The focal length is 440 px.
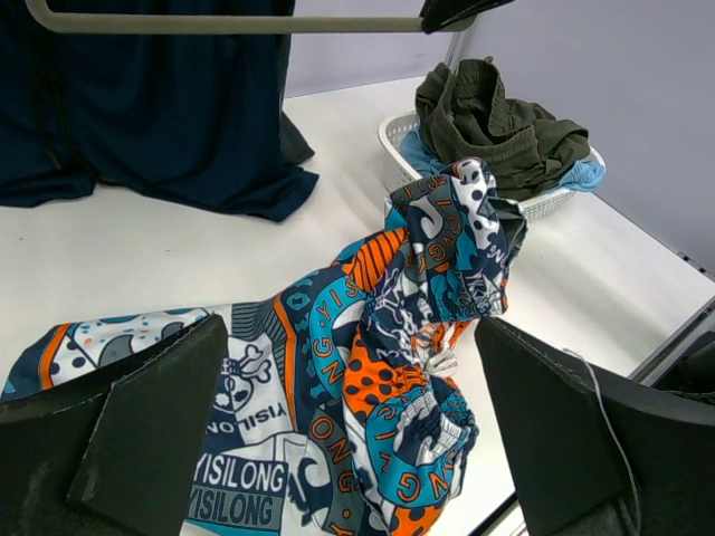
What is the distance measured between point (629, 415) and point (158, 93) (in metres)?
0.542

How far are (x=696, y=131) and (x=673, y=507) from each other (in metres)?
0.849

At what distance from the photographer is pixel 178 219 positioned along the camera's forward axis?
562 mm

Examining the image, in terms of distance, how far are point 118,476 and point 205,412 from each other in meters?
0.046

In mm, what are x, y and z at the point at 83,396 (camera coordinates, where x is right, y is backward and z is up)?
(-51, -79, -23)

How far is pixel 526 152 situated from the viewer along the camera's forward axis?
577mm

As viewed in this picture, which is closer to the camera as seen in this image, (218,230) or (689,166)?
(218,230)

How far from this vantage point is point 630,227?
29.32 inches

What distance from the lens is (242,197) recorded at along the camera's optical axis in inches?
22.77

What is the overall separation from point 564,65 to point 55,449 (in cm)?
97.7

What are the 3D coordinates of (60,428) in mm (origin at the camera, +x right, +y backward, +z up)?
(-46, -66, -24)

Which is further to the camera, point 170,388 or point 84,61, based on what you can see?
point 84,61

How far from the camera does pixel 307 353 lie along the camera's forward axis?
1.400 ft

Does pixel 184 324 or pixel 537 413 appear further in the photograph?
pixel 184 324

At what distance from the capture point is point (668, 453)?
0.196ft

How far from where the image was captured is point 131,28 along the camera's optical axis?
1.007ft

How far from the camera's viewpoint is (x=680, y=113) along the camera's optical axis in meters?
0.705

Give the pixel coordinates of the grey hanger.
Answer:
(223, 22)
